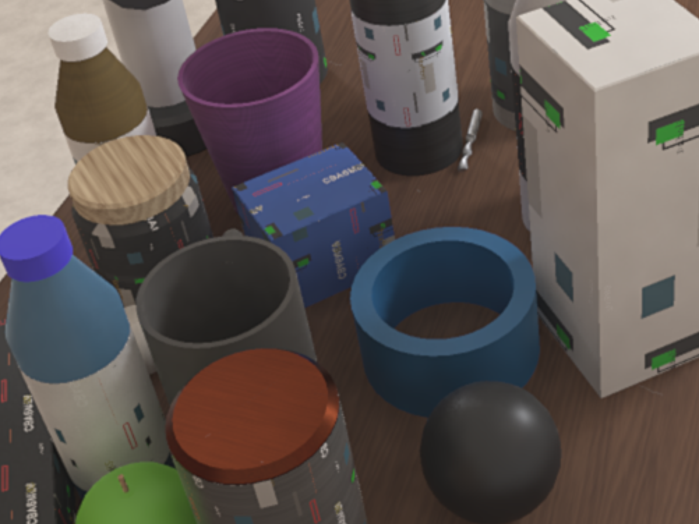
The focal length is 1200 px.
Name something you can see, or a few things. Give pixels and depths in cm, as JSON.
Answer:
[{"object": "cup", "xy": [260, 124], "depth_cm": 70.8}, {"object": "can", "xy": [272, 482], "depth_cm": 48.8}, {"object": "jar", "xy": [136, 208], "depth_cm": 65.4}, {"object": "box", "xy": [624, 177], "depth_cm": 53.5}]

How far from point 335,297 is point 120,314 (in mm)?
179

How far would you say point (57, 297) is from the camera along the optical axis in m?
0.539

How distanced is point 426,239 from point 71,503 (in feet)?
0.758

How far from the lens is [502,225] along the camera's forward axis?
0.740 m

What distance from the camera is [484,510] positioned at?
1.793 ft

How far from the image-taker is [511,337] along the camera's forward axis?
61.0 cm

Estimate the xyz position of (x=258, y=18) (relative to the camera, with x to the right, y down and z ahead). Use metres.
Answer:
(-0.062, -0.167, 0.823)

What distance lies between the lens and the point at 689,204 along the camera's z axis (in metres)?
0.562

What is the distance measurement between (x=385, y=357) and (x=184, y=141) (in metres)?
0.282

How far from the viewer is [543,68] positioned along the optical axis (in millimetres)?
542

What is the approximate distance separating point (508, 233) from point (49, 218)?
0.984 ft

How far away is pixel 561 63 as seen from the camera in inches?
20.50

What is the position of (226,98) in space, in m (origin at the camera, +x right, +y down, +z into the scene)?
(-0.079, -0.106, 0.776)

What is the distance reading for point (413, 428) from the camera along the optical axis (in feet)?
2.071
